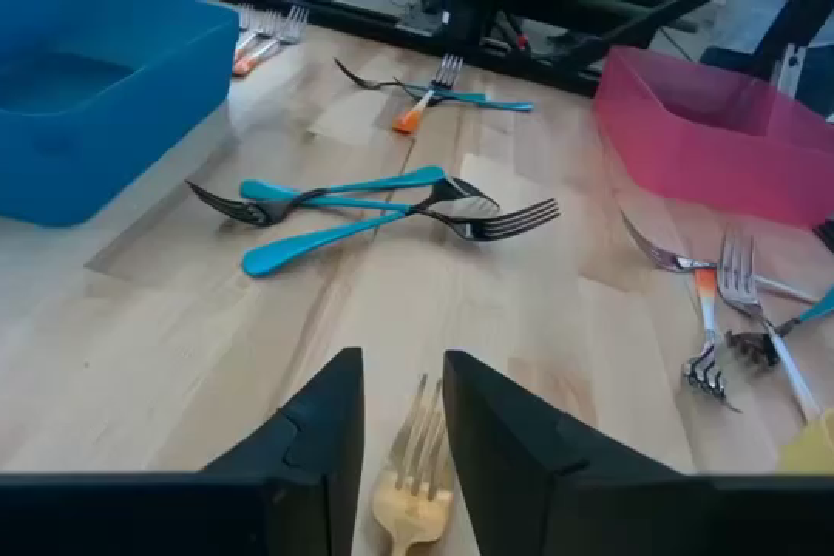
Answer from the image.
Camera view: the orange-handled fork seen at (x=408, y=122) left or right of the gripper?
right
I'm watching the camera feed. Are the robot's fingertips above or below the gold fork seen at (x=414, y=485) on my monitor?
Above
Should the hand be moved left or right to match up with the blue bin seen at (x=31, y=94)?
left
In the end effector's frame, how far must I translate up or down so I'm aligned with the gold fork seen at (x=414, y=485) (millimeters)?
down by 83
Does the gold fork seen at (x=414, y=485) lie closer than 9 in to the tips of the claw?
Yes
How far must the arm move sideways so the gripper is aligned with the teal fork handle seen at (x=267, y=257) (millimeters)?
left by 61
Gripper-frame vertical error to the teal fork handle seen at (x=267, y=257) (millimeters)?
down by 25
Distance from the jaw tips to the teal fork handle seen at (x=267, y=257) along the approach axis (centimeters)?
16.6
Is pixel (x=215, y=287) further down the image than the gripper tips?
No
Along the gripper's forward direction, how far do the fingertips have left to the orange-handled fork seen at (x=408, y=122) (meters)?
0.385
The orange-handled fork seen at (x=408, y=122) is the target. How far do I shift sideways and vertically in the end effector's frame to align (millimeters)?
right by 33; up by 37
